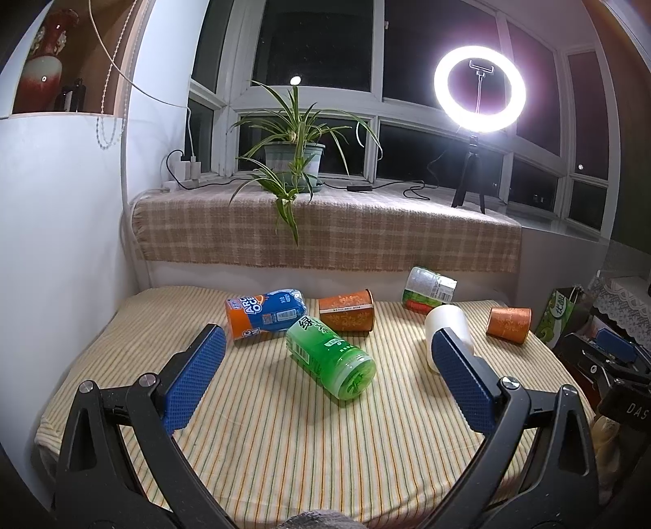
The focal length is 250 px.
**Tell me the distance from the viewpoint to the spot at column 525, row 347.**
Depth: 36.8 cm.

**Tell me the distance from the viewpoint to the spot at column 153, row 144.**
Depth: 45.4 cm.

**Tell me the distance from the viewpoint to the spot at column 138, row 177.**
Depth: 42.1 cm.

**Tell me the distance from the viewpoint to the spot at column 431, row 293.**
Depth: 44.5 cm.

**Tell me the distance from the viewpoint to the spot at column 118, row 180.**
Depth: 35.9 cm.

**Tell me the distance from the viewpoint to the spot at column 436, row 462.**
Depth: 19.1 cm.

